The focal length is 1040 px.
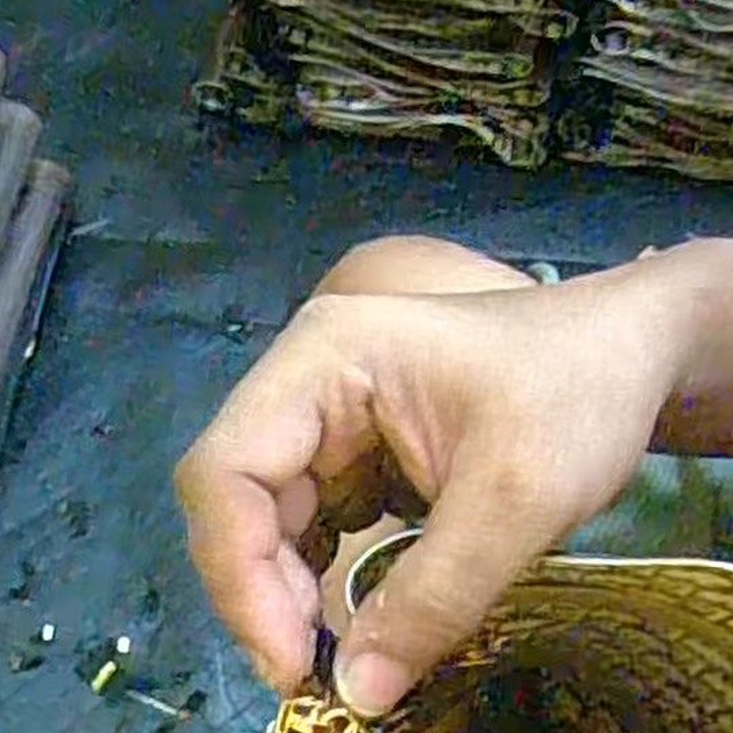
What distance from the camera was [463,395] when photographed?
227 mm

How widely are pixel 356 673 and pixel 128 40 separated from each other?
0.700 m

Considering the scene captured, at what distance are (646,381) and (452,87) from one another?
563 mm

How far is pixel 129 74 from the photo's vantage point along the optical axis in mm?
828

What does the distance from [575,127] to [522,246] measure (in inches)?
4.79

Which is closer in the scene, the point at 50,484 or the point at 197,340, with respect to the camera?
the point at 50,484

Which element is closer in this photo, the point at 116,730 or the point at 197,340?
the point at 116,730

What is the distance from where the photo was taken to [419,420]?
0.230 meters

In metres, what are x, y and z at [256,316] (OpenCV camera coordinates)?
(-0.079, -0.036, 0.739)

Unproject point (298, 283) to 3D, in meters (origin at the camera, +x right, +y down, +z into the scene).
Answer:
(-0.050, -0.061, 0.758)

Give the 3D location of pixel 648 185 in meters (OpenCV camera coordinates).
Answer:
(0.222, -0.143, 0.833)

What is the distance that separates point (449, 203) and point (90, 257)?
30.1 centimetres

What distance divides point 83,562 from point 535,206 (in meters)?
0.461

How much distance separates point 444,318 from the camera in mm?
235

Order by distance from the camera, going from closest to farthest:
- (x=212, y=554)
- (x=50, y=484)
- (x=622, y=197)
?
(x=212, y=554)
(x=50, y=484)
(x=622, y=197)

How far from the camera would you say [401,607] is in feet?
0.717

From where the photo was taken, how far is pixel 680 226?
2.792 ft

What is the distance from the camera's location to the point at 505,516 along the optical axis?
219 millimetres

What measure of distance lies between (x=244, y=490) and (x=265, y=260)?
0.568 metres

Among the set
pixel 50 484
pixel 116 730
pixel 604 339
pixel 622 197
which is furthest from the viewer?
pixel 622 197

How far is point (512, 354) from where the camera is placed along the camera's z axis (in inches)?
9.21

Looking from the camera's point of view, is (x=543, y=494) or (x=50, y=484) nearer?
(x=543, y=494)

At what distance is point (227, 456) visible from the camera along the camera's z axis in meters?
0.210
